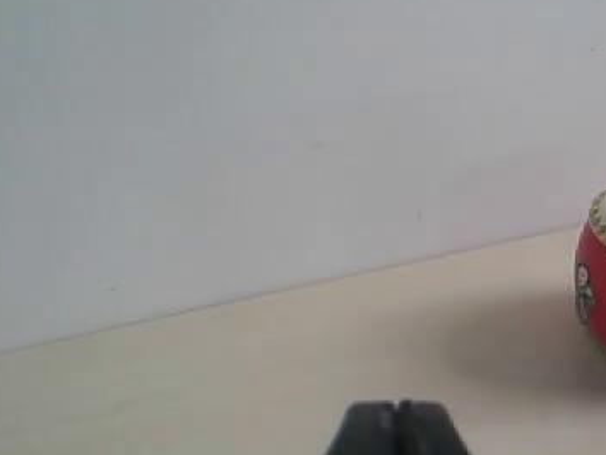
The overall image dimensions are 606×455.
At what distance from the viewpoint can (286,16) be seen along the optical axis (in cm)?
60.5

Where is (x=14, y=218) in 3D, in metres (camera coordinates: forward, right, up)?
(0.640, -0.206, 0.007)

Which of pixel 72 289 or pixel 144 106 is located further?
pixel 72 289

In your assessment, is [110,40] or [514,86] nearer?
[110,40]

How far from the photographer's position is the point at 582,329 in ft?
2.02

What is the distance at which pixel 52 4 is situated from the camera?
57.1 centimetres

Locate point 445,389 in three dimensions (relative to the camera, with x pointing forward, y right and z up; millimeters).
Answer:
(579, 99, -113)

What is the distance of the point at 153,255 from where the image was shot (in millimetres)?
678

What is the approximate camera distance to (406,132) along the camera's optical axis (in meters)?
0.67

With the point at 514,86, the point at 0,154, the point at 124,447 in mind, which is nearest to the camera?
the point at 124,447

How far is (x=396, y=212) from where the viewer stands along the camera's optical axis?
70.6cm

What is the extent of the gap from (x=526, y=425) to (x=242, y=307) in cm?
26.6

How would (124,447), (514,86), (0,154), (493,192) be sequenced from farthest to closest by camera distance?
(493,192), (514,86), (0,154), (124,447)

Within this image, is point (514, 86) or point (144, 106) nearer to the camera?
point (144, 106)

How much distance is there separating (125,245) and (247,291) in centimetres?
10.7

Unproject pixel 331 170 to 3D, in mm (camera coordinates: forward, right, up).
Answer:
(673, 23, 46)

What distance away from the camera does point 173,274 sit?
0.69m

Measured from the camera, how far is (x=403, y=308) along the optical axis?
0.67 m

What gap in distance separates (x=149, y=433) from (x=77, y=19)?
279 mm

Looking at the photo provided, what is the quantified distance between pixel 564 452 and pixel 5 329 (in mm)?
430

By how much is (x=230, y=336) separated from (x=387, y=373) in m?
0.14

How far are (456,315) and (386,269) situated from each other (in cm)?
9.4

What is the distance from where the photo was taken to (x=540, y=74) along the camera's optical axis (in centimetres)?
67.0
